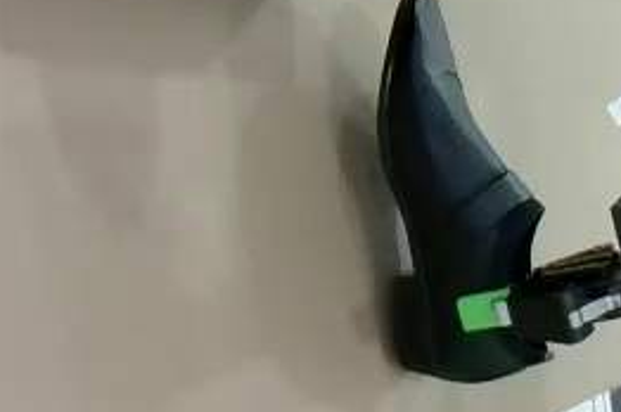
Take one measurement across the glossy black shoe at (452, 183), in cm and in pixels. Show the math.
Real span ≈ 8.4 cm
Edge pixels: (392, 188), (517, 178)
Apparent span = √((517 − 392)² + (188 − 178)²) = 125 px
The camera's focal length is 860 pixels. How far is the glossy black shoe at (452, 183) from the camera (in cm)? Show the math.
Depth = focal length × real span / apparent span = 860 × 8.4 / 125 = 57.8 cm
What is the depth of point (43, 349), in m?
0.41
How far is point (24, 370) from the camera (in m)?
0.40
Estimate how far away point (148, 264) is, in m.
0.47
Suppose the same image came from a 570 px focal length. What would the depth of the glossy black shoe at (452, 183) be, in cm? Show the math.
Depth = focal length × real span / apparent span = 570 × 8.4 / 125 = 38.3 cm
